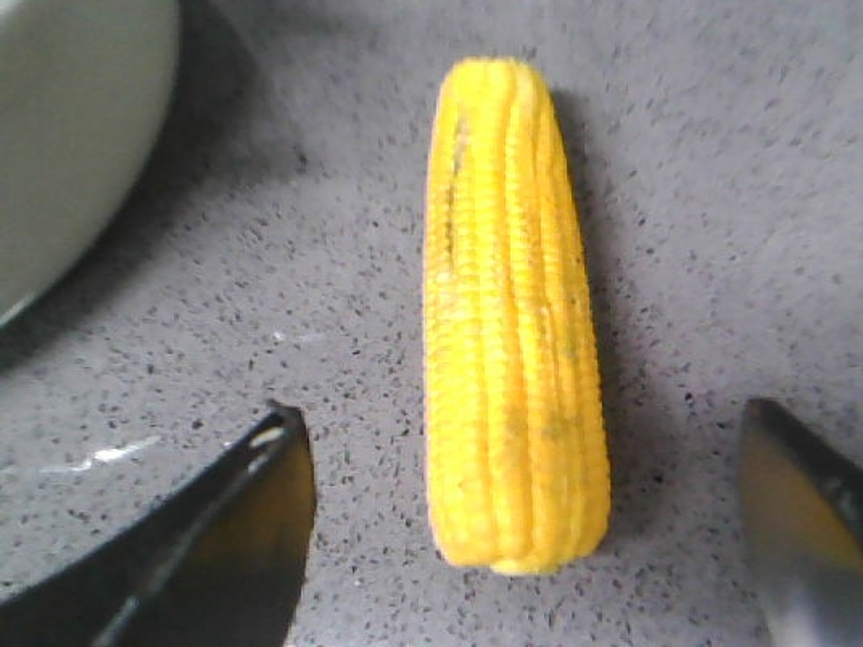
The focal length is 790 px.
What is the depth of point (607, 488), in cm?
21.0
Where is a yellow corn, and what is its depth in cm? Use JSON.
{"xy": [517, 457], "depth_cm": 19.6}
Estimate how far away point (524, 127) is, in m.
0.242
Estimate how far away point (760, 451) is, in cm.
10.3
